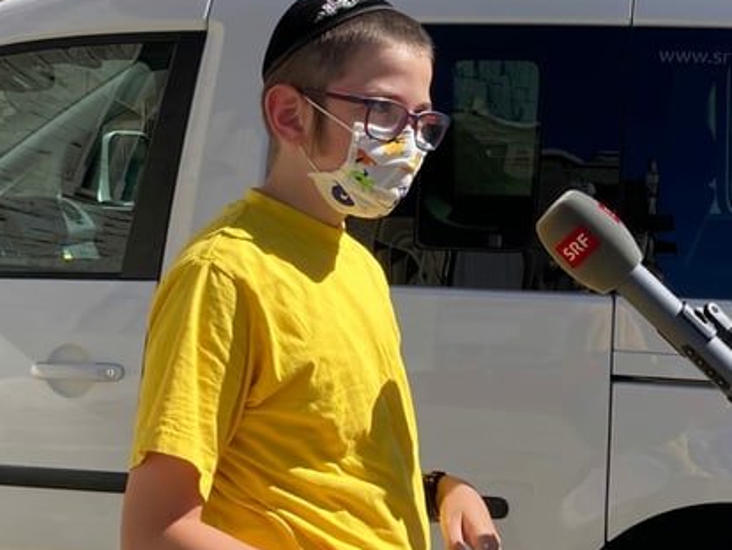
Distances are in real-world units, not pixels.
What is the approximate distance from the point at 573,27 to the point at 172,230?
1066mm

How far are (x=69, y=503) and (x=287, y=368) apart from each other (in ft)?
7.48

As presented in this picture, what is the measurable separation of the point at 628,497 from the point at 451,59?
3.61ft

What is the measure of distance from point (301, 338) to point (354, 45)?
38 cm

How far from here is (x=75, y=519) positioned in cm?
425

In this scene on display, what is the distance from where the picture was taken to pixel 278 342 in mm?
2094

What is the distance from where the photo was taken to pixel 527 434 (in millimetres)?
3955

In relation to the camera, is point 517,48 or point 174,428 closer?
point 174,428

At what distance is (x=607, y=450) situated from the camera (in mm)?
3920

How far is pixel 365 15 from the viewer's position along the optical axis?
2229 millimetres

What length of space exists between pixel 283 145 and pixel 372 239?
186 centimetres

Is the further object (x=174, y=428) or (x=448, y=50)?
(x=448, y=50)

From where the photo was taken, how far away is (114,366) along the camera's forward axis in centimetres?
420

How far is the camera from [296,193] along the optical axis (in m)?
2.25

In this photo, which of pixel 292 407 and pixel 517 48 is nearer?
pixel 292 407

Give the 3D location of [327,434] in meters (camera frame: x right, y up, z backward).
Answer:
(-0.05, -0.19, -2.15)

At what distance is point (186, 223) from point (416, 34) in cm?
206

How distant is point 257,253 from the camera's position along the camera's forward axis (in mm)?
2127

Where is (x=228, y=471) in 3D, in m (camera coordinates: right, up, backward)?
(-0.17, -0.24, -2.12)

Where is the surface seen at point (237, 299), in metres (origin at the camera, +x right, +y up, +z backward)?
(-0.15, -0.03, -2.07)

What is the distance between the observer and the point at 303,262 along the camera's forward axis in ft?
7.16
